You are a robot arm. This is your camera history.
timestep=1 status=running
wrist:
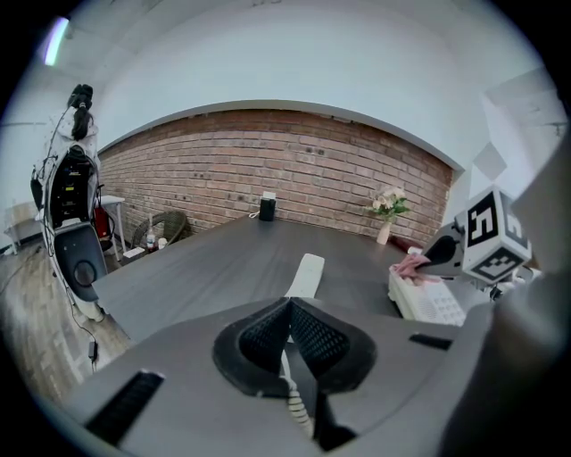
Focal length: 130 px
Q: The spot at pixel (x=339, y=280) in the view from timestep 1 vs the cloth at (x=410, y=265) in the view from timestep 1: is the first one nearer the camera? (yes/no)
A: No
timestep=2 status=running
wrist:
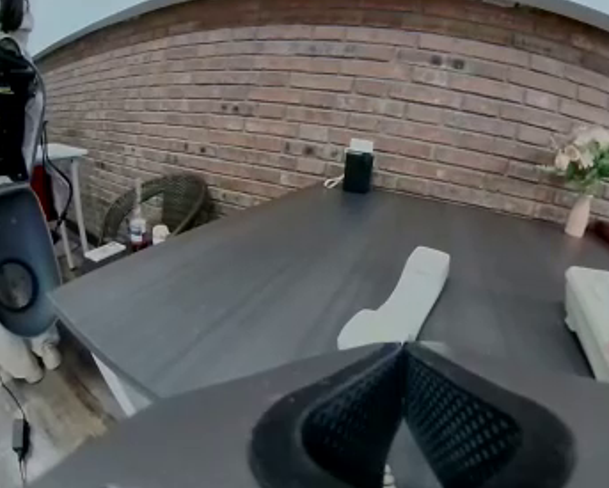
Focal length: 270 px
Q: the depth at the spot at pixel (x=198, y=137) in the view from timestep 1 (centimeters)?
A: Relative to the camera, the spot at pixel (x=198, y=137) in the view from timestep 1 sits at a depth of 77.5 centimetres.
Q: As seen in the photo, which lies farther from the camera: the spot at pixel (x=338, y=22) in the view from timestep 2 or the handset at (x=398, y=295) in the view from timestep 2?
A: Between the spot at pixel (x=338, y=22) in the view from timestep 2 and the handset at (x=398, y=295) in the view from timestep 2, the more distant from the lens is the spot at pixel (x=338, y=22) in the view from timestep 2.
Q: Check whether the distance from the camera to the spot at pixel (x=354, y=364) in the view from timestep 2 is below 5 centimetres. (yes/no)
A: No
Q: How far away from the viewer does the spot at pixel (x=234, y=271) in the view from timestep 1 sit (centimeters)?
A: Measured from the camera, the spot at pixel (x=234, y=271) in the view from timestep 1 is 26.1 centimetres away.
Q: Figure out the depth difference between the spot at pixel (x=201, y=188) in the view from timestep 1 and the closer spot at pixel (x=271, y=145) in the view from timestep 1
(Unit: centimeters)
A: The spot at pixel (x=201, y=188) in the view from timestep 1 sits deeper in the scene than the spot at pixel (x=271, y=145) in the view from timestep 1, by 12.0 centimetres.
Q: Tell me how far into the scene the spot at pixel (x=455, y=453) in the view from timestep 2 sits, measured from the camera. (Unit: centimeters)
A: As far as I can tell, the spot at pixel (x=455, y=453) in the view from timestep 2 is 6.7 centimetres from the camera.
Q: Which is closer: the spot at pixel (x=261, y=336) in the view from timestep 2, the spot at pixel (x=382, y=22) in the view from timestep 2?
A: Of the spot at pixel (x=261, y=336) in the view from timestep 2 and the spot at pixel (x=382, y=22) in the view from timestep 2, the lower depth value goes to the spot at pixel (x=261, y=336) in the view from timestep 2.
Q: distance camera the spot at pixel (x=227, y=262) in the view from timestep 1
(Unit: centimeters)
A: The spot at pixel (x=227, y=262) in the view from timestep 1 is at a depth of 28.5 centimetres.
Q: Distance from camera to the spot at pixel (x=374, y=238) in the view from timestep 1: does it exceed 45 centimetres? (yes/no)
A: Yes
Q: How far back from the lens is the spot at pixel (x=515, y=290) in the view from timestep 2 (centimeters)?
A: Relative to the camera, the spot at pixel (x=515, y=290) in the view from timestep 2 sits at a depth of 29.8 centimetres.
